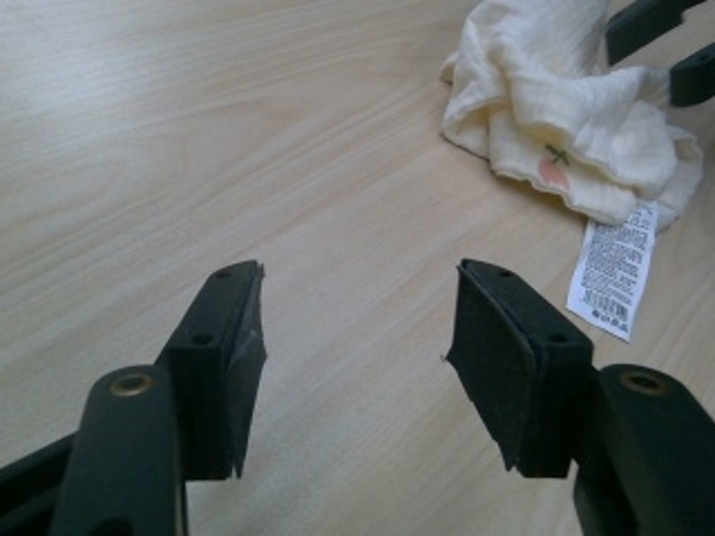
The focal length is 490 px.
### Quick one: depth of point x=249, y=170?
approx. 202 millimeters

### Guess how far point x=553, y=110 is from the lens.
approx. 220 millimeters

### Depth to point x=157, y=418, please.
approx. 60 millimeters

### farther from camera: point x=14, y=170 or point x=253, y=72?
point x=253, y=72

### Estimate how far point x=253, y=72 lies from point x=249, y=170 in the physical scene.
approx. 68 millimeters

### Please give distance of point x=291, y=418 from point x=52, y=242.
approx. 102 millimeters

